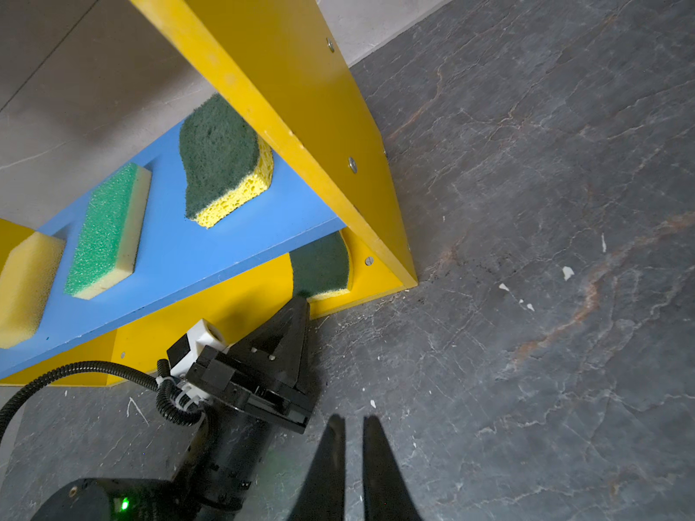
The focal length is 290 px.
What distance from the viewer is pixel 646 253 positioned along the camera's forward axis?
8.37 inches

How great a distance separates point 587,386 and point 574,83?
26.1cm

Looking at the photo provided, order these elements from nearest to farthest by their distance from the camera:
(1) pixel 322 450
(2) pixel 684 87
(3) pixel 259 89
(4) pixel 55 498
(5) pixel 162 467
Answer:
1. (1) pixel 322 450
2. (3) pixel 259 89
3. (4) pixel 55 498
4. (2) pixel 684 87
5. (5) pixel 162 467

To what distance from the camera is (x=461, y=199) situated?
296 millimetres

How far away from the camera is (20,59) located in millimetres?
419

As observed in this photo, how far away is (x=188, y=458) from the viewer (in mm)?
216

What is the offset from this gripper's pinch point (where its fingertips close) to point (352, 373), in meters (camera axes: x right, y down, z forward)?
(0.004, 0.054, 0.195)

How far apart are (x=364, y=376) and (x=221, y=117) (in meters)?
0.246

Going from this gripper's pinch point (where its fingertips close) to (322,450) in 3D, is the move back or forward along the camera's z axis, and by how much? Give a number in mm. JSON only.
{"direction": "back", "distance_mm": 18}

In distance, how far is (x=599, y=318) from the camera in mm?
213

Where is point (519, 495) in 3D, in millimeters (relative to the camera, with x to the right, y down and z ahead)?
(121, 154, 202)

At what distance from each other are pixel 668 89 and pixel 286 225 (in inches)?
13.13

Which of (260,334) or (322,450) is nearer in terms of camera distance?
(322,450)

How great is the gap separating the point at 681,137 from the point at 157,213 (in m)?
0.448

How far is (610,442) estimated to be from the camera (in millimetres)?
190

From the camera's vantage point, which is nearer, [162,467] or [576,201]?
[576,201]

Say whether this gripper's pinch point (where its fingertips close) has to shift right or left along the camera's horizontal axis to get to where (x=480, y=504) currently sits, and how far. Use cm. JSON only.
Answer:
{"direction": "right", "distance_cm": 9.6}

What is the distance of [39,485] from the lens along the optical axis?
47.4cm

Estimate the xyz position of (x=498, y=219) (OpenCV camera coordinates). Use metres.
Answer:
(0.141, -0.036, 0.272)

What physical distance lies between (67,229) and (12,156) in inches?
12.67

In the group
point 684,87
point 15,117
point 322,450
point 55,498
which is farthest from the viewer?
point 15,117

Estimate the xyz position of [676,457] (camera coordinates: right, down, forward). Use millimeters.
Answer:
(201, 112, 175)

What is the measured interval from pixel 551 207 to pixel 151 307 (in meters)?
0.348

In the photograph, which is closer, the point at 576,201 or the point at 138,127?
the point at 576,201

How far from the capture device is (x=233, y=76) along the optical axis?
99mm

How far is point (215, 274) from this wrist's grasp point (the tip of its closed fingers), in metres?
0.157

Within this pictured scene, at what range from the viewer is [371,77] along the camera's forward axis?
424mm
